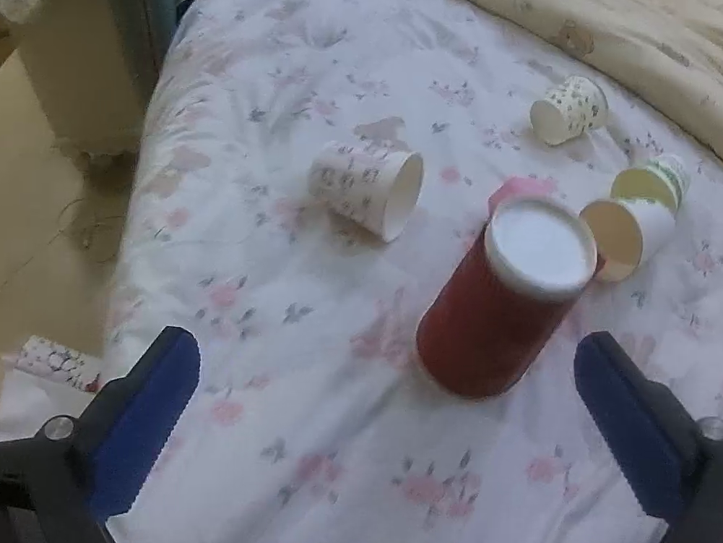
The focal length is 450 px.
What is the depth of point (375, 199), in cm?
31.7
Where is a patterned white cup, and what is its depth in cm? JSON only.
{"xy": [368, 184], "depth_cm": 32.0}
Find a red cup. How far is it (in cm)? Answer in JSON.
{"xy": [513, 288], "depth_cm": 20.3}
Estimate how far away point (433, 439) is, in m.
0.254
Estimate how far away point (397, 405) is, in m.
0.267
